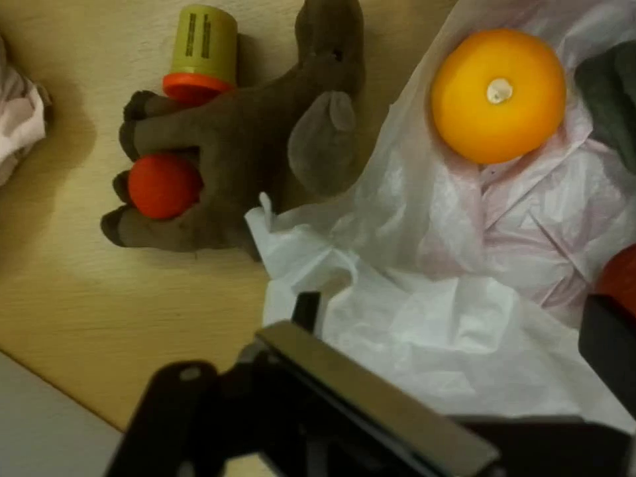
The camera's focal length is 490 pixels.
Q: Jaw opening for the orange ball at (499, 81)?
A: Looks like 2.9 inches.
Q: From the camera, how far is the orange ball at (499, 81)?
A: About 10.3 inches from the camera.
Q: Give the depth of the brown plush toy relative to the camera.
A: About 11.5 inches.
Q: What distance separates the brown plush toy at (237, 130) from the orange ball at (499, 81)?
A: Straight line: 6.0 inches.
